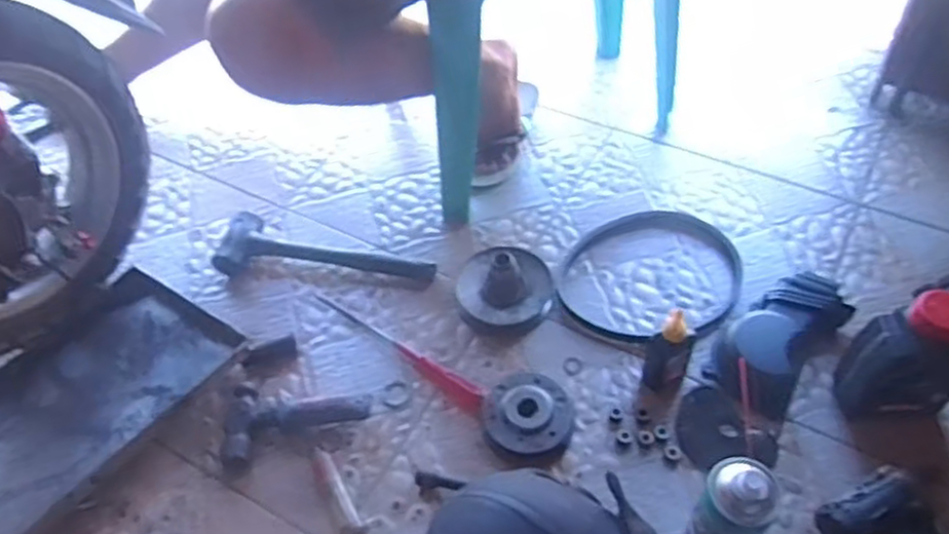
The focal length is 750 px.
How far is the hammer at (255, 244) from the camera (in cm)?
113.4
